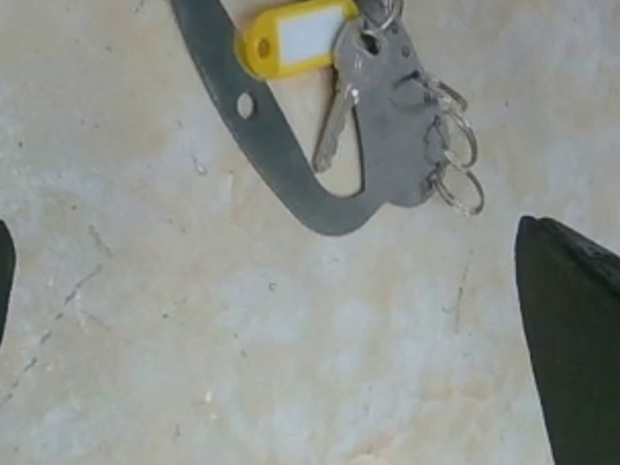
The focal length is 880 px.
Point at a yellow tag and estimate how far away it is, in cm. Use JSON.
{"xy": [296, 35], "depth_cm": 28.1}
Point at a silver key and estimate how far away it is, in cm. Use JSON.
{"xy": [349, 70], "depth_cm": 29.8}
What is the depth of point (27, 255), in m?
0.224
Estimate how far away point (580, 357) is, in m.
0.118
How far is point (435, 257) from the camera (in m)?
0.328
